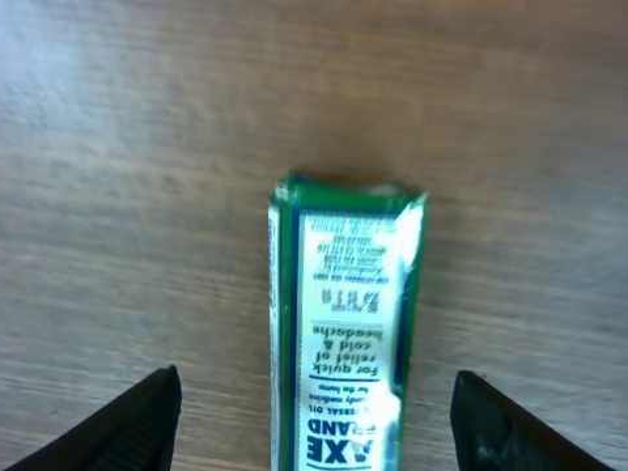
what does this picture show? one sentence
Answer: A small green and white medicated oil box on a brown wood-grain surface, with two black gripper fingers at the bottom of the frame.
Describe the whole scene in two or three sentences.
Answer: A green and white Axe Brand Universal Oil box lies on a brown wood-grain surface, with its text upside down to the camera. Two dark gripper fingers come in from the bottom left and bottom right, on either side of the box. Nothing else is on the visible part of the surface.
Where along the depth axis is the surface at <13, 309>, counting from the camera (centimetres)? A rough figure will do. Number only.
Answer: 13
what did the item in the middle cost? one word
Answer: Unknown
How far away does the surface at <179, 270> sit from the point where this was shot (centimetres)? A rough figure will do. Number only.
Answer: 13
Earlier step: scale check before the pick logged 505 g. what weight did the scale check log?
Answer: 505 g
